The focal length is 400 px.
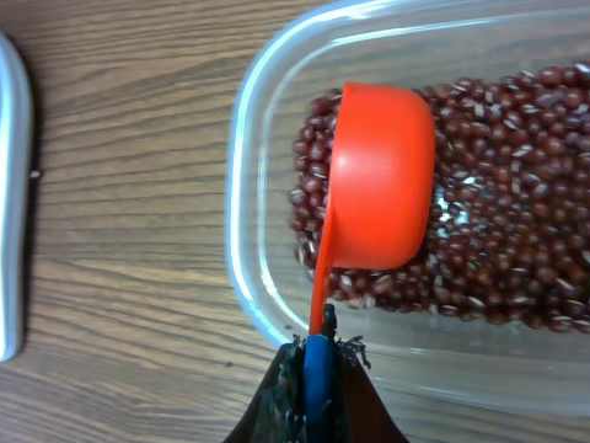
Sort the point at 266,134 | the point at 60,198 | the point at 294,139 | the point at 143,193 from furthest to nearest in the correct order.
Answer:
the point at 60,198 → the point at 143,193 → the point at 294,139 → the point at 266,134

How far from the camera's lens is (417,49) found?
184 mm

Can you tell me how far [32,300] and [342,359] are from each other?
25.4 centimetres

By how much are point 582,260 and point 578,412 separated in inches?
2.81

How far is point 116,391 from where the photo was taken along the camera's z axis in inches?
9.28

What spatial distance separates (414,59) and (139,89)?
161mm

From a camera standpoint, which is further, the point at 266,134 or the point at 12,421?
the point at 12,421

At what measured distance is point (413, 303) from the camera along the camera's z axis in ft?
0.51

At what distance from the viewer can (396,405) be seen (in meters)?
0.18

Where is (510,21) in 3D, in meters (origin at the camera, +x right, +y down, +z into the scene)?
(0.097, -0.090, 0.169)

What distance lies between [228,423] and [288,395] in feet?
0.54

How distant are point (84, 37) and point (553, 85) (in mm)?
270

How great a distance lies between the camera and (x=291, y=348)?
0.08 meters

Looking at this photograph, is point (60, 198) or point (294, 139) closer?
point (294, 139)

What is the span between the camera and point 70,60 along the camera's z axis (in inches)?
10.54

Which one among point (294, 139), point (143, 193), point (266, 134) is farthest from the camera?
point (143, 193)

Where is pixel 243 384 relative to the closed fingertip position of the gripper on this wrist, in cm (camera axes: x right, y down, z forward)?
(-3.4, 4.9, 11.2)

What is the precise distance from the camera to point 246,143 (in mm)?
132

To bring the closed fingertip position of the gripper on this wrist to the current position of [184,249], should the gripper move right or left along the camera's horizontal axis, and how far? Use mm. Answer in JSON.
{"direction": "left", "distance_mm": 68}

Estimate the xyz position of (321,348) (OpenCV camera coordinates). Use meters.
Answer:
(0.006, 0.026, 0.081)

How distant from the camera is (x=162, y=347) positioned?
226 mm

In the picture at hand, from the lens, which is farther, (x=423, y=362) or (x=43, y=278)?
(x=43, y=278)

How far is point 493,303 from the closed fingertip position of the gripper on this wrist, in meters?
0.08

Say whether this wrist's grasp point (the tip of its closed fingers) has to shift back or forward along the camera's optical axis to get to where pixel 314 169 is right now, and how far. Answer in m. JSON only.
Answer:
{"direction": "forward", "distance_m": 0.059}

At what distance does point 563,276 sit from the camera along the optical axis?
0.13 m

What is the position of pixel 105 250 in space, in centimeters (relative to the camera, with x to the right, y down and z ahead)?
(-11.2, 1.7, 24.6)

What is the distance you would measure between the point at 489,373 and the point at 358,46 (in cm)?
16.1
